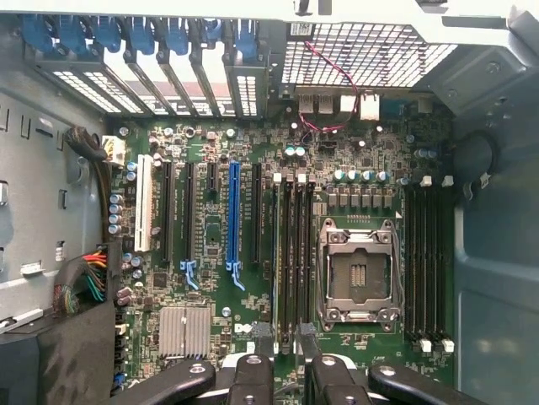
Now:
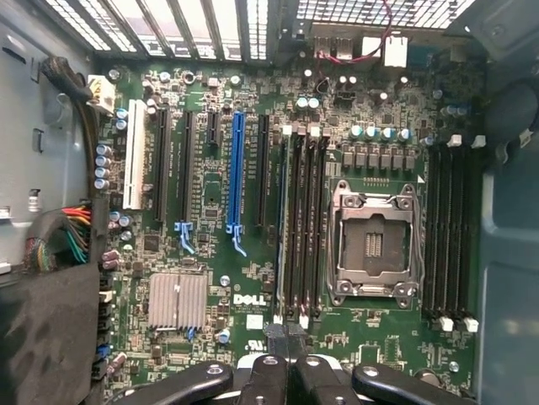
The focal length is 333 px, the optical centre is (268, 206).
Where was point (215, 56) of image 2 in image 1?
[212, 113]
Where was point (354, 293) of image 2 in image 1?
[342, 319]
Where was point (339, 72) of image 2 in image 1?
[322, 125]
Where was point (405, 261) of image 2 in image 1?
[387, 289]
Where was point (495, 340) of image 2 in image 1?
[470, 359]
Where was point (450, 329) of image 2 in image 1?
[429, 350]
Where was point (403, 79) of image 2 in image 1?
[379, 128]
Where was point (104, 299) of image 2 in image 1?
[119, 332]
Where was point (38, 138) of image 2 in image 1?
[62, 197]
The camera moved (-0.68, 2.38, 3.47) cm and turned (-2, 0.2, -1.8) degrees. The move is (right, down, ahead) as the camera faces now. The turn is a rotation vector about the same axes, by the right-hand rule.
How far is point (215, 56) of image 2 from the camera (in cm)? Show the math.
Match in image 1: (212, 113)
Lens distortion: small
Without the rotation = (212, 113) rotated by (2, -0.2, 1.8) degrees = (213, 99)
Shift in y = 99 − 56 = 43 px
Pixels from centre = 99 − 206 = -107 px
Depth = (focal length × move down − pixels from centre × move ahead) ÷ shift = (333 × 2.38 − (-107) × 3.47) ÷ 43 = (792.54 − (-371.29)) ÷ 43 = 1163.83 ÷ 43 = 27.1 cm
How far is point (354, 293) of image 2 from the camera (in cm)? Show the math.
Match in image 1: (342, 319)
Lens distortion: small
Without the rotation = (342, 319) rotated by (2, -0.2, 1.8) degrees = (337, 308)
Shift in x = 337 − 354 = -17 px
Pixels from centre = 337 − 268 = 69 px
Depth = (focal length × move right − pixels from centre × move ahead) ÷ shift = (333 × (-0.68) − 69 × 3.47) ÷ (-17) = (-226.44 − 239.43) ÷ (-17) = -465.87 ÷ (-17) = 27.4 cm
